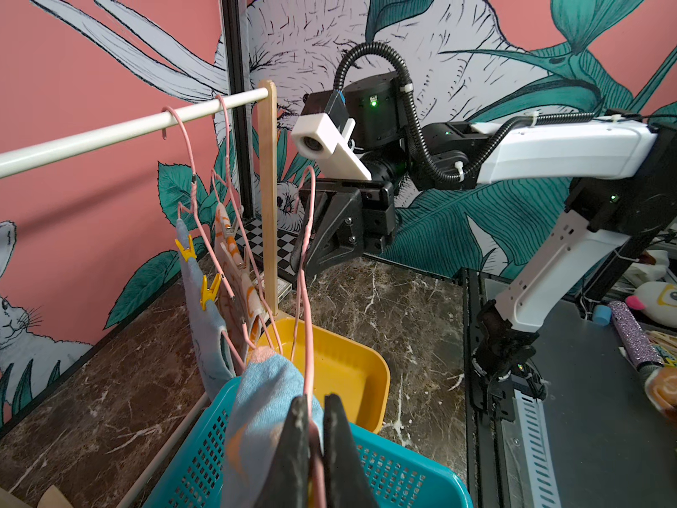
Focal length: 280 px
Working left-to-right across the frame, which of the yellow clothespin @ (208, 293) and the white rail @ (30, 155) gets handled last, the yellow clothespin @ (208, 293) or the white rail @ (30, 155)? The yellow clothespin
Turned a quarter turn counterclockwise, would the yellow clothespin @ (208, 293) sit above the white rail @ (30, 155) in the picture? Yes
